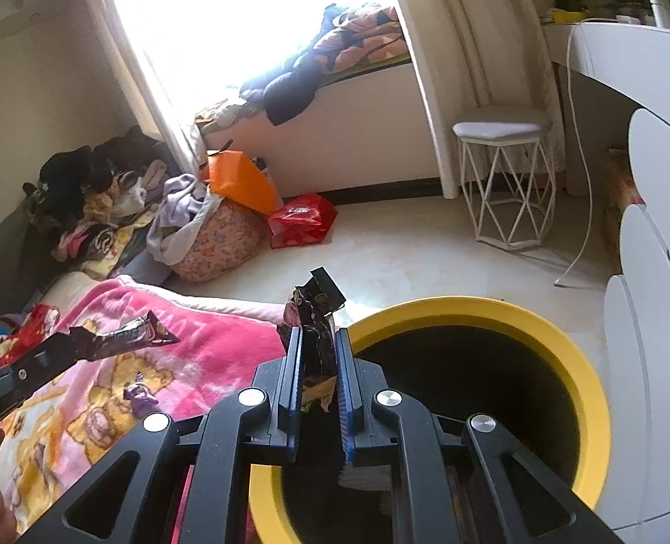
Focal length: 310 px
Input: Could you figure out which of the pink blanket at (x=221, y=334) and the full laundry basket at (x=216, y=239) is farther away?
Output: full laundry basket
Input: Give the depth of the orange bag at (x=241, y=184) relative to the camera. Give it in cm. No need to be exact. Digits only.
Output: 144
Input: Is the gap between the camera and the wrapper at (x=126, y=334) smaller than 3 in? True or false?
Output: False.
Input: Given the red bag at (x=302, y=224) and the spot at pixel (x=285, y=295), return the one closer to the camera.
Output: spot at pixel (x=285, y=295)
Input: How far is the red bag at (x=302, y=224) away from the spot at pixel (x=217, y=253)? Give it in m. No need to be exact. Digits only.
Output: 0.45
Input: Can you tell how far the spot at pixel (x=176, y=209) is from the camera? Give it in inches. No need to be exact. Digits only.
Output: 54
